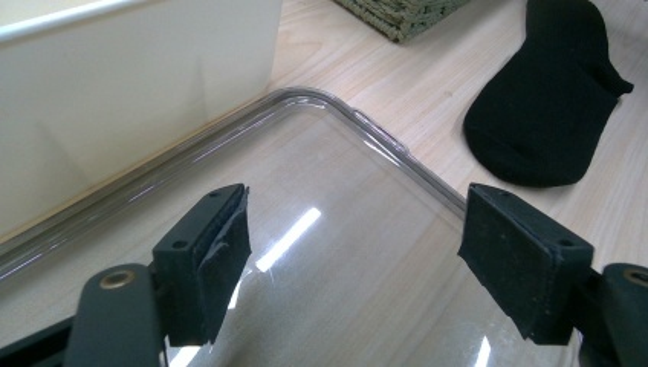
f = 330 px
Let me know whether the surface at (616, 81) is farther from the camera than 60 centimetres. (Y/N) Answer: N
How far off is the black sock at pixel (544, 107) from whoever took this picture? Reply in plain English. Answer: Approximately 22.5 centimetres.
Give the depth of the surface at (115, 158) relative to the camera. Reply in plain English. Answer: The surface at (115, 158) sits about 13.3 centimetres away.
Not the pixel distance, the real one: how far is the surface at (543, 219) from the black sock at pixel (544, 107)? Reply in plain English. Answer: Straight line: 19.0 centimetres.
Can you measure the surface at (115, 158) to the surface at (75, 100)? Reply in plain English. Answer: Estimated: 3.5 centimetres.
